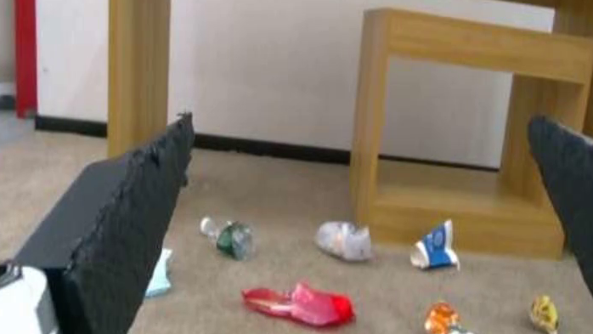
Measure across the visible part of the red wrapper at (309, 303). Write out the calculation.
Physical size ≈ 20.7 cm
Opposite edges: (250, 289), (353, 315)
Size in pixels = √((353 - 250)² + (315 - 289)²) = 106 px
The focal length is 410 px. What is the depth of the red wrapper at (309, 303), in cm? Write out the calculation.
Distance = focal length · physical size / size in pixels = 410 · 20.7 / 106 = 80.1 cm
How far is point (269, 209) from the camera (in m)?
1.216
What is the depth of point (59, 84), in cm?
157.7
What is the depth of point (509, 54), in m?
1.073
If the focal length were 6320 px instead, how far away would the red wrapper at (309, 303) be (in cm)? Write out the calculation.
Distance = focal length · physical size / size in pixels = 6320 · 20.7 / 106 = 1234.2 cm
